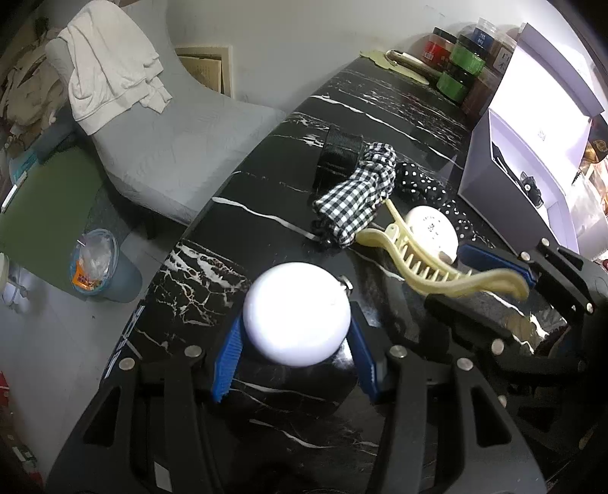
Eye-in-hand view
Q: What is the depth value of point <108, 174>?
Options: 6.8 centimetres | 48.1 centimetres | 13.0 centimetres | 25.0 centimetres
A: 48.1 centimetres
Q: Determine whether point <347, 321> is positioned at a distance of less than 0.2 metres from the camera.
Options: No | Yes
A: Yes
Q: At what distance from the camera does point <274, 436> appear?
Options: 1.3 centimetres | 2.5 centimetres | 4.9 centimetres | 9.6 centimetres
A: 9.6 centimetres
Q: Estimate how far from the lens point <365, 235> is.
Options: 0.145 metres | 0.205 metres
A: 0.145 metres
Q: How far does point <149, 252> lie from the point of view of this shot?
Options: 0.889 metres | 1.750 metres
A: 0.889 metres
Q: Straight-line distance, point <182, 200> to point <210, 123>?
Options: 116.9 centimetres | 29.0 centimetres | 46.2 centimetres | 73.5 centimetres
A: 29.0 centimetres
